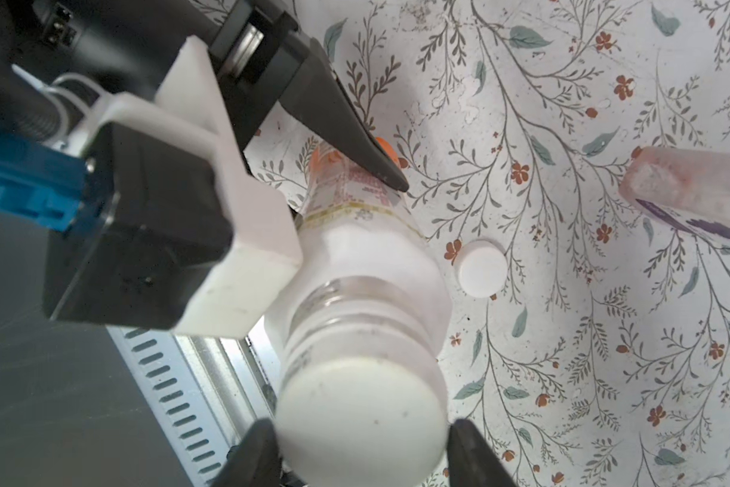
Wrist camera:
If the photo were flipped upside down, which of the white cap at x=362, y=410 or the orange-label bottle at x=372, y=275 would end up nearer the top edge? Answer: the white cap
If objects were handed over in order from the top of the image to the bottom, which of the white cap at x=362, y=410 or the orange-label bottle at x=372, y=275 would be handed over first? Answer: the orange-label bottle
